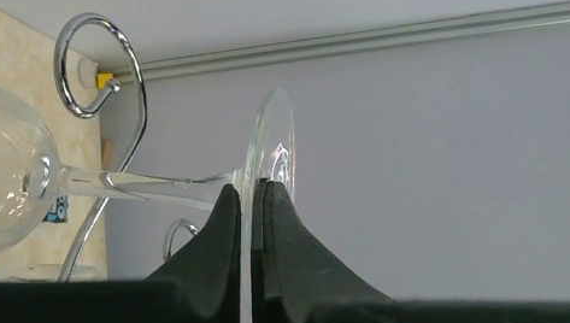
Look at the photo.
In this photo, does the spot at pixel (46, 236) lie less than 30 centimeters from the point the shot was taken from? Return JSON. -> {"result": false}
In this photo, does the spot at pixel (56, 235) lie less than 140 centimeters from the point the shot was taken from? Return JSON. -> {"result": true}
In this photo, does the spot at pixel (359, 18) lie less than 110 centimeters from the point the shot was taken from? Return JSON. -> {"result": true}
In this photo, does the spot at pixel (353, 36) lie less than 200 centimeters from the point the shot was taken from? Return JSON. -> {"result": true}
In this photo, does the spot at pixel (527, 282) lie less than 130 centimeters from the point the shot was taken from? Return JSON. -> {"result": true}
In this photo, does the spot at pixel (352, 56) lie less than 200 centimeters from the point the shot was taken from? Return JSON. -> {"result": true}
